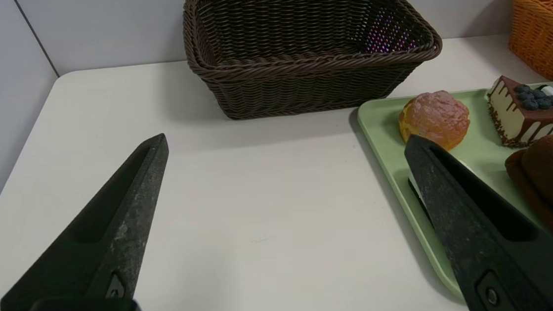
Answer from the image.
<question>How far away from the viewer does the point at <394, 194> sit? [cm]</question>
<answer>Estimated at 34.9 cm.</answer>
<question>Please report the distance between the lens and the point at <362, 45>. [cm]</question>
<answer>50.8 cm.</answer>
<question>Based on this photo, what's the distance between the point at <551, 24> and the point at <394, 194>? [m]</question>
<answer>Looks like 0.355 m.</answer>
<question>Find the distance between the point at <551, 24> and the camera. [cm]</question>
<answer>Estimated at 46.0 cm.</answer>
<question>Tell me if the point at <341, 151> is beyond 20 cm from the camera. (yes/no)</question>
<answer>Yes.</answer>
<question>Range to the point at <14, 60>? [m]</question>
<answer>The camera is 0.391 m from the point at <14, 60>.</answer>
